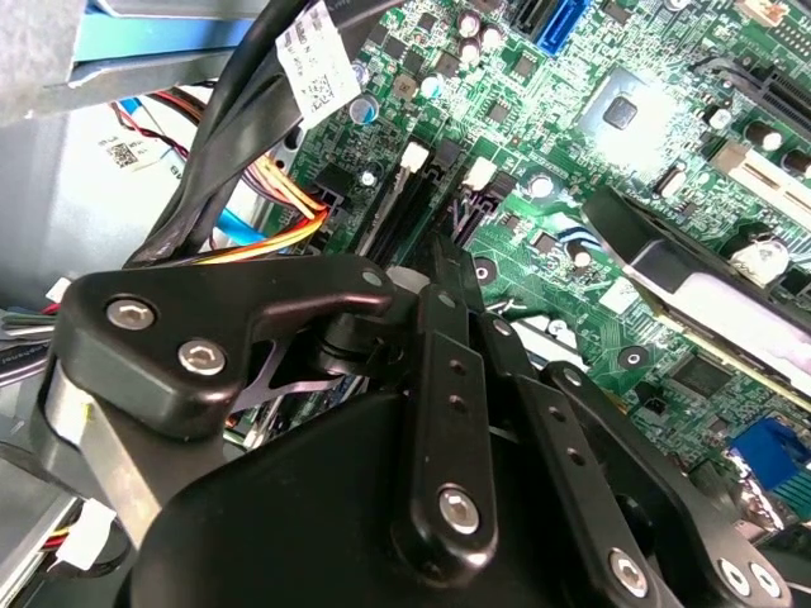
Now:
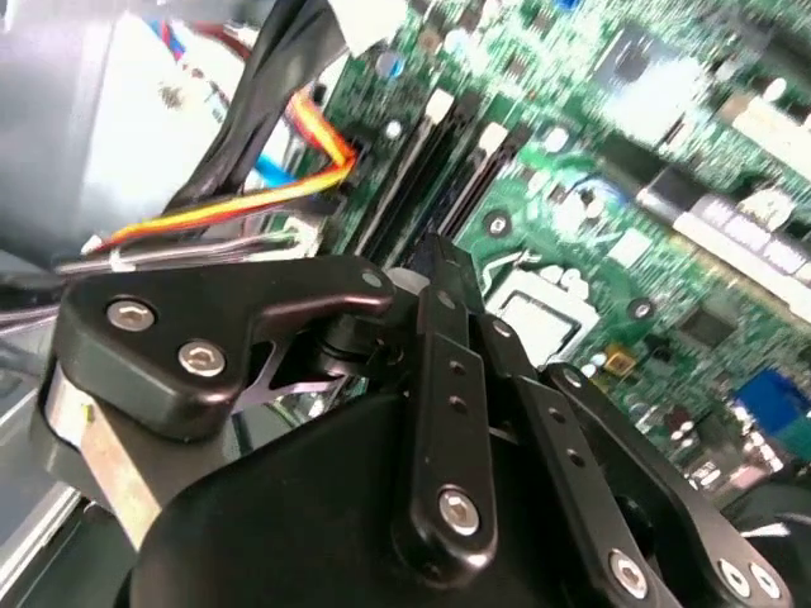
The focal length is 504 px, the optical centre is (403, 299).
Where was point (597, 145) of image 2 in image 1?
[585, 192]
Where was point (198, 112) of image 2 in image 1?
[153, 170]
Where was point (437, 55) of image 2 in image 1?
[414, 100]
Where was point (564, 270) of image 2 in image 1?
[550, 320]
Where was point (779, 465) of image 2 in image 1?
[778, 522]
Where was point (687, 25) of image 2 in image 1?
[678, 72]
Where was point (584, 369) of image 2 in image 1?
hidden
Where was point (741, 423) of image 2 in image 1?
[738, 471]
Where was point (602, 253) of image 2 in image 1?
[591, 302]
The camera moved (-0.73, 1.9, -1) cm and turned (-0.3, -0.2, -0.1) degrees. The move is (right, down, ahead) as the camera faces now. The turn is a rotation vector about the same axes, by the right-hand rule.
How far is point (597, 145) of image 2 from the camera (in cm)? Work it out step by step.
Same point in image 1: (585, 192)
Lens distortion: small
With the camera's turn undone = (585, 192) rotated by (0.3, 0.2, 0.1) degrees = (587, 189)
Parallax in y = 189 - 145 = 44 px
Pixels from centre = 189 - 299 = -110 px
Depth = (focal length · move down - pixels from centre · move ahead) / parallax = (504 · 1.9 - (-110) · (-1)) / 44 = (957.6 - 110) / 44 = 847.6 / 44 = 19.3 cm
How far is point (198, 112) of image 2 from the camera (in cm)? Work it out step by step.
Same point in image 1: (153, 170)
Lens distortion: small
With the camera's turn undone = (153, 170) rotated by (0.3, 0.2, 0.1) degrees = (155, 167)
Parallax in y = 167 - 112 = 55 px
Pixels from centre = 167 - 299 = -132 px
Depth = (focal length · move down - pixels from centre · move ahead) / parallax = (504 · 1.9 - (-132) · (-1)) / 55 = (957.6 - 132) / 55 = 825.6 / 55 = 15.0 cm
